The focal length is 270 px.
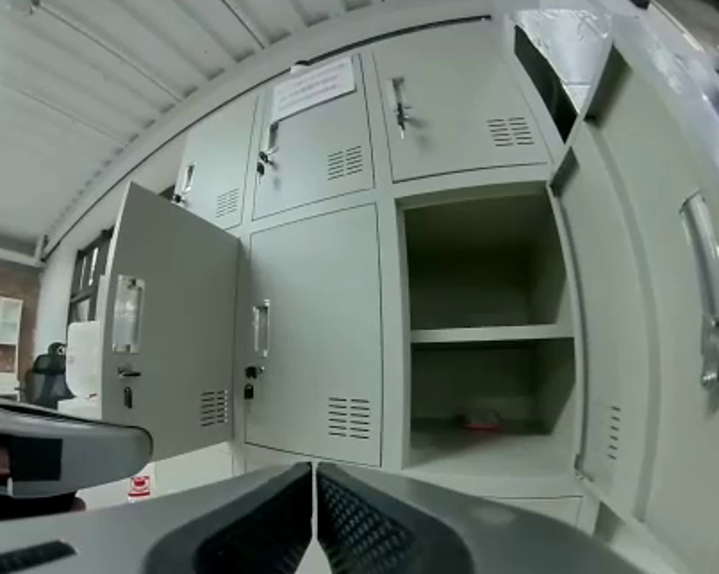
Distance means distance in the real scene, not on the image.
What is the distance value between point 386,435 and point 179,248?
17.62 inches

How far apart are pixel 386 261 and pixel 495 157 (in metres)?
0.25

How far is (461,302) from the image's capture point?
738mm

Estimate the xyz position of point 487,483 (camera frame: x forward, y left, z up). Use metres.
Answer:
(0.300, -0.188, -0.260)

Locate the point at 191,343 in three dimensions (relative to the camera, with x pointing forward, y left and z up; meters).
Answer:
(0.391, 0.281, -0.088)

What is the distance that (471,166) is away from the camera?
0.42m

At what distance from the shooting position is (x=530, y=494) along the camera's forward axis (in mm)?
279

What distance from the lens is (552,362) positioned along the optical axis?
51.9cm

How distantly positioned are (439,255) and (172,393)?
0.66 metres

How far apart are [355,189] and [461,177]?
0.575ft

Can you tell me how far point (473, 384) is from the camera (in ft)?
2.28

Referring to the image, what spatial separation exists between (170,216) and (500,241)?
2.177 feet

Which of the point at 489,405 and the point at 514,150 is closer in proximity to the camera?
the point at 514,150

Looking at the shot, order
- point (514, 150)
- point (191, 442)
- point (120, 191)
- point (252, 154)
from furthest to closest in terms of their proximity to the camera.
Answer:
point (120, 191), point (252, 154), point (514, 150), point (191, 442)

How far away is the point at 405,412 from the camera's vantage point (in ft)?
1.20

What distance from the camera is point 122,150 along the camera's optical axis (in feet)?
5.93

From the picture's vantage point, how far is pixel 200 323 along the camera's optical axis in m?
0.42

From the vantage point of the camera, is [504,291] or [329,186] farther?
[504,291]

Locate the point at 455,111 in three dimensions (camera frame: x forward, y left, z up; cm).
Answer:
(46.0, -18.0, 32.1)

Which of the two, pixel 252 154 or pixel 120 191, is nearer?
pixel 252 154

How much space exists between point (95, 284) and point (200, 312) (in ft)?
10.75

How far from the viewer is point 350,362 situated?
401 millimetres

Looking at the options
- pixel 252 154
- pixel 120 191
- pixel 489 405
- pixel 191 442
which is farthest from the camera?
pixel 120 191
